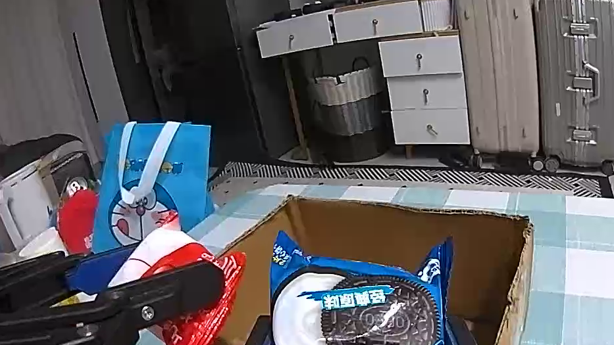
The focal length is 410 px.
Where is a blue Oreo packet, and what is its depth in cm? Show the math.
Location: (358, 332)
Edges: (272, 326), (444, 331)
Span in the image = √((444 − 272)² + (331 − 326)²) = 172 px
Real span ≈ 4.8 cm
Distance = focal length × real span / span in the image = 410 × 4.8 / 172 = 11.4 cm
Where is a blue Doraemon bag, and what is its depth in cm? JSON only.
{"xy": [156, 166], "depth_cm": 63.2}
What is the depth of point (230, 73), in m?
2.503
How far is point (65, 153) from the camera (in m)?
1.641
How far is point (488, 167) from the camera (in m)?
1.966
